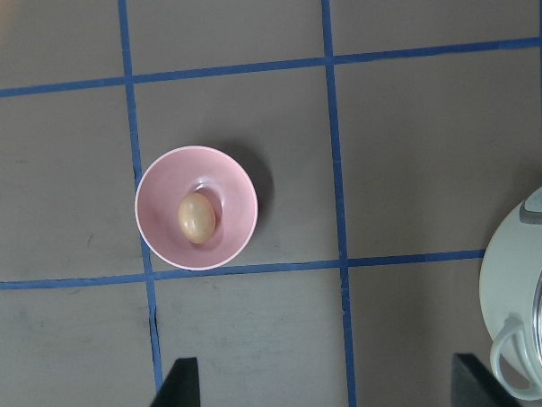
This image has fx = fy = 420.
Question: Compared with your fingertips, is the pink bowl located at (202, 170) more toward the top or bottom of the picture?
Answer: top

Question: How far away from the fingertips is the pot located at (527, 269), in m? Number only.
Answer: 0.308

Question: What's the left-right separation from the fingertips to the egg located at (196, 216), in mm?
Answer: 119 to the left

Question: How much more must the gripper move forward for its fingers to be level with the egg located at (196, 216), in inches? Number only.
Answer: 12.5

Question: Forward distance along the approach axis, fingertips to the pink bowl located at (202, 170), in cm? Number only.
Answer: 33.6

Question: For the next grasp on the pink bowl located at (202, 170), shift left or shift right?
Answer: left

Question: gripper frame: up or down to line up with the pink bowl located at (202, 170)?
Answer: up

